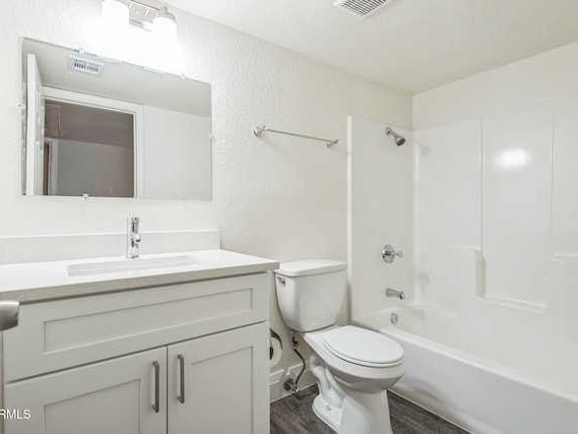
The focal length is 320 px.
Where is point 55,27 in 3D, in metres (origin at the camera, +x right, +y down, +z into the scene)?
(-0.94, -0.76, 1.26)

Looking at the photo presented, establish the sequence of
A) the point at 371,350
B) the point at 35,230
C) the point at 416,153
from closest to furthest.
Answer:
the point at 35,230 < the point at 371,350 < the point at 416,153

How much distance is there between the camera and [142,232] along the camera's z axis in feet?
4.73

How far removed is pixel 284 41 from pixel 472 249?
188 cm

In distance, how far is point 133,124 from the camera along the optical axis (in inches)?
56.7

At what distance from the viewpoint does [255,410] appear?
1211mm

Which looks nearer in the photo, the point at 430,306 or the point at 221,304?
the point at 221,304

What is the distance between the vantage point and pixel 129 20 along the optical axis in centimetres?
141

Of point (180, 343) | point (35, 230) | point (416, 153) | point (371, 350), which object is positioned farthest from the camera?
point (416, 153)

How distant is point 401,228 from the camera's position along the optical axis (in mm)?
2543

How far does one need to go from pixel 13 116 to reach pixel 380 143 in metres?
2.11

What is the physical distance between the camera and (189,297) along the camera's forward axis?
1.06m

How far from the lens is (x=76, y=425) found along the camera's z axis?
0.87 m

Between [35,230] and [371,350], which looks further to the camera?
[371,350]

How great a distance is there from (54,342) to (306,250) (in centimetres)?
140

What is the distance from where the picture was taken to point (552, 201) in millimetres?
1962

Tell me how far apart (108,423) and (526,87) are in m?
2.76

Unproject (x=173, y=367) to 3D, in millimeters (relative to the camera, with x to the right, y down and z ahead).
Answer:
(-372, 482, 1016)

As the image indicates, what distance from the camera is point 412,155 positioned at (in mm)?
2657

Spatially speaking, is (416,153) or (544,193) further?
(416,153)

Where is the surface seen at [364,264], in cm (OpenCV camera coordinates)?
(53, 34, 228)

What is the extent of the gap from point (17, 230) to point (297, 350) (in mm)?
1517

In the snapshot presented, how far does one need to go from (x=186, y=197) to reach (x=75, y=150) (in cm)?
49
